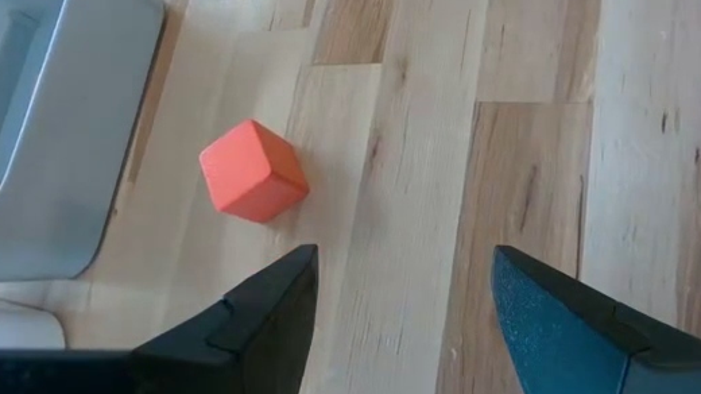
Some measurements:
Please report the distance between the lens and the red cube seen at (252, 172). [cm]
That's 17.6 cm.
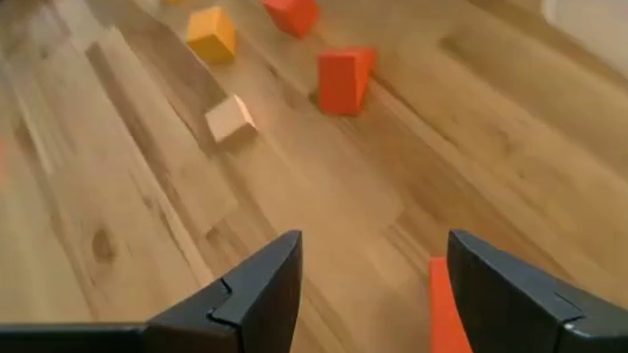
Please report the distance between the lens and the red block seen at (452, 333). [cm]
That's 19.4 cm.
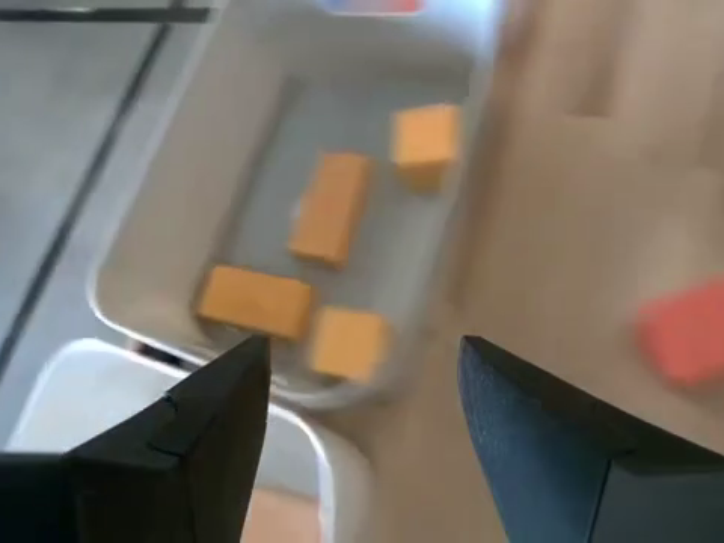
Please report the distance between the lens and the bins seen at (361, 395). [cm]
That's 23.0 cm.
